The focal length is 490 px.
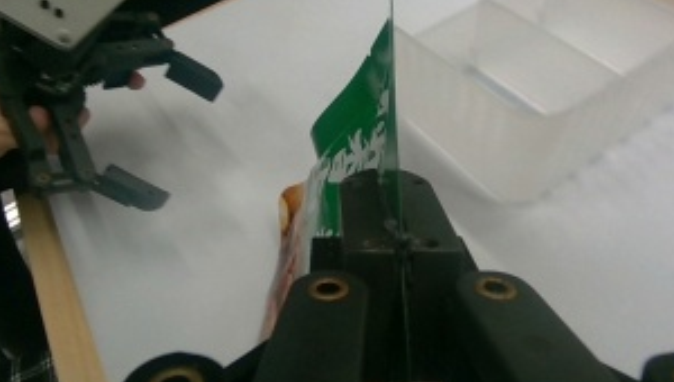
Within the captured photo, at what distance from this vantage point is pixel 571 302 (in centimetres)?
27.3

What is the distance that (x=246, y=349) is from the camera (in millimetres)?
286

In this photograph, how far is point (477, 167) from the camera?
1.045 feet

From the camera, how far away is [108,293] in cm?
32.0

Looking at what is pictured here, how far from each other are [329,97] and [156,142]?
0.146m

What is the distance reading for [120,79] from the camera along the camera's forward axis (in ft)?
1.108

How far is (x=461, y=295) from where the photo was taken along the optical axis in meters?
0.070

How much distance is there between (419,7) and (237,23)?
18.1 cm

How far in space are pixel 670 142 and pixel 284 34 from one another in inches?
12.99

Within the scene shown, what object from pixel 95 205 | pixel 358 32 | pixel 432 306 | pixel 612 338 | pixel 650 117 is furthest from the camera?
pixel 358 32

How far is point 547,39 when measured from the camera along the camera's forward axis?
0.326m

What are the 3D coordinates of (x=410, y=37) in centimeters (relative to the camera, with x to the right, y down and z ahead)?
(4.4, -9.4, 29.6)

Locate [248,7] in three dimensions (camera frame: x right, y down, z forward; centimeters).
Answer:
(-9.2, -19.0, 50.2)

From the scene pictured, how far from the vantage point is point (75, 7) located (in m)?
0.257

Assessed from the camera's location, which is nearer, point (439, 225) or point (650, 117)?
point (439, 225)

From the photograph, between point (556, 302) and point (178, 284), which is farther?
point (178, 284)

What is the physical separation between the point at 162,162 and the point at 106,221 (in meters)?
0.061
